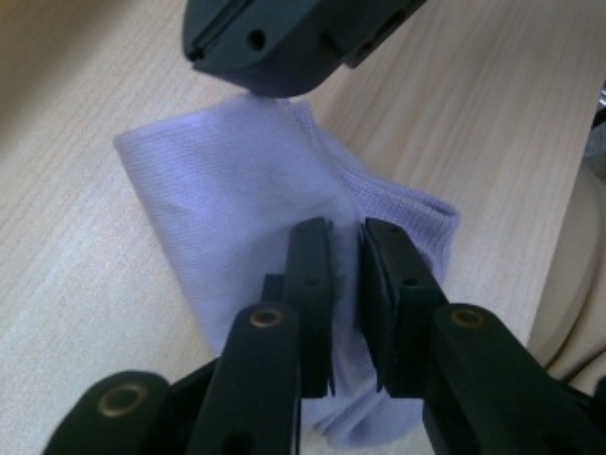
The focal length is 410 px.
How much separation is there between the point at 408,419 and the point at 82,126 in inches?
4.85

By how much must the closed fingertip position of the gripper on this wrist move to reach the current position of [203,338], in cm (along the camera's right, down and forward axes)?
(-3.8, 2.3, 0.1)

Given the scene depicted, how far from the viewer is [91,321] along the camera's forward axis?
110 millimetres

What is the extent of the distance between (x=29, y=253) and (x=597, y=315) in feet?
0.887

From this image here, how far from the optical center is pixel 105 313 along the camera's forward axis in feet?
0.365

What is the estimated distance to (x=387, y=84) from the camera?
0.148m

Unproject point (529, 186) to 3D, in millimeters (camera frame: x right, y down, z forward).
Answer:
(86, -16, 155)

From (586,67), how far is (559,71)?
0.016m

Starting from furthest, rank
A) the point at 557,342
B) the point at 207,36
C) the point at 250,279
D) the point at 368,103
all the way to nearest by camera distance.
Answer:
the point at 557,342 → the point at 368,103 → the point at 250,279 → the point at 207,36

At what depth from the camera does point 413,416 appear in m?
0.111

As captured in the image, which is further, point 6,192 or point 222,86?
point 222,86

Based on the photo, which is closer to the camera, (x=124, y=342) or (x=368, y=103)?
(x=124, y=342)

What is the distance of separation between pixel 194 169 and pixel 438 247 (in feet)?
0.253

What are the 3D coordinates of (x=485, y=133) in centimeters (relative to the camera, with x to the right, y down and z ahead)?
(6.9, -3.6, 15.5)

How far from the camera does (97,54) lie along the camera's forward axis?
123mm

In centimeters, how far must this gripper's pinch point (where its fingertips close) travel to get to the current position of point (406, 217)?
2.4

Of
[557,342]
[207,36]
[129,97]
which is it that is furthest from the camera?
[557,342]

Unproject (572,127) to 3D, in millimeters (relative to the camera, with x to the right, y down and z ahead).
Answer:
(110, -41, 167)

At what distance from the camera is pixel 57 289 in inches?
4.31

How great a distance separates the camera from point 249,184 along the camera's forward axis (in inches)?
3.63

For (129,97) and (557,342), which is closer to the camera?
(129,97)

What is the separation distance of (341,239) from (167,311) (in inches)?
2.14

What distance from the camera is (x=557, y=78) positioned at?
0.170 meters

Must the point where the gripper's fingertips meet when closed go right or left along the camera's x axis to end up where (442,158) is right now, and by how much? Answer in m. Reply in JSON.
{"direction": "right", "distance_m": 0.040}

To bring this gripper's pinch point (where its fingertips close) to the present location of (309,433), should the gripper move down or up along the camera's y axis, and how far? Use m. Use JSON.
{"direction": "down", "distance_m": 0.044}

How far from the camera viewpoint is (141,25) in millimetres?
128
